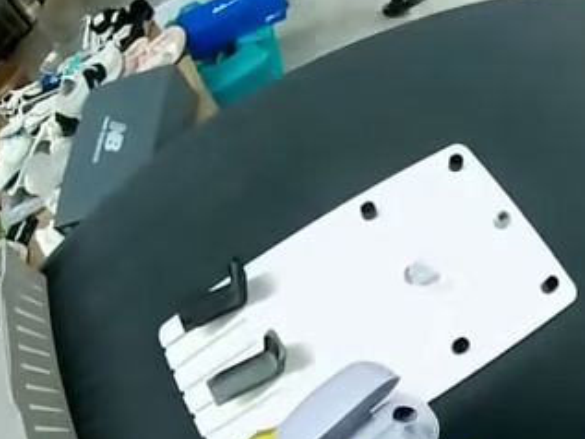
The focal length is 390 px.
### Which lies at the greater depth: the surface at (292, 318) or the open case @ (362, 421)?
the surface at (292, 318)

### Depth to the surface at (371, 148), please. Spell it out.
three hundred thirty-one millimetres

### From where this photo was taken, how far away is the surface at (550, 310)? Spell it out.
two hundred twenty-two millimetres

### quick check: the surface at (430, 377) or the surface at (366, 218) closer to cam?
the surface at (430, 377)

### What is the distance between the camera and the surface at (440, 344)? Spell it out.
two hundred thirty-eight millimetres

